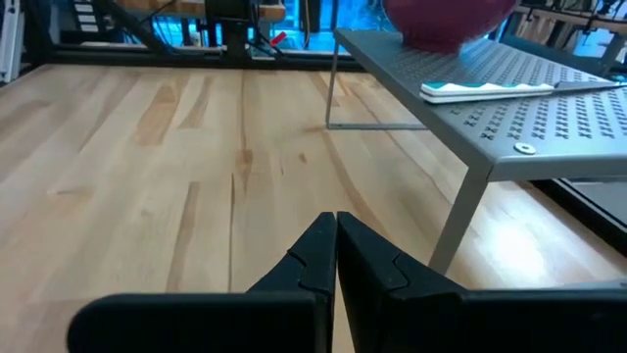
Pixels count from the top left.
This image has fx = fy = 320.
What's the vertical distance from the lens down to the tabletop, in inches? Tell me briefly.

The lens's height over the tabletop is 8.1 inches.

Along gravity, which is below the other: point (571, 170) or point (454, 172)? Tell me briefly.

The one that's lower is point (454, 172).

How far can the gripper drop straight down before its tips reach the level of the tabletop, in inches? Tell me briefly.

The tool tip's height over the tabletop is 5.1 inches.

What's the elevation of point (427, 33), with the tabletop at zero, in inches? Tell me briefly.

Point (427, 33) is 6.1 inches above the tabletop.

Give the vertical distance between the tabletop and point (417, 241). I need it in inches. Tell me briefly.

Measured up from the tabletop, point (417, 241) is at 0.0 inches.

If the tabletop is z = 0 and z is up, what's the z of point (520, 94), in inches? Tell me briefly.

Point (520, 94) is 5.4 inches above the tabletop.

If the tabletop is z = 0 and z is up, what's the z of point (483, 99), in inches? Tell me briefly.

Measured up from the tabletop, point (483, 99) is at 5.4 inches.

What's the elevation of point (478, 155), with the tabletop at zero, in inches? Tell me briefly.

Point (478, 155) is 5.3 inches above the tabletop.

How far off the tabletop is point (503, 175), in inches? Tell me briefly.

Point (503, 175) is 5.0 inches above the tabletop.

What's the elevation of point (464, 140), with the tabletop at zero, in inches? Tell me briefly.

Relative to the tabletop, the height of point (464, 140) is 5.3 inches.

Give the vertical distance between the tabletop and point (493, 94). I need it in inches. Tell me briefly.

Relative to the tabletop, the height of point (493, 94) is 5.5 inches.

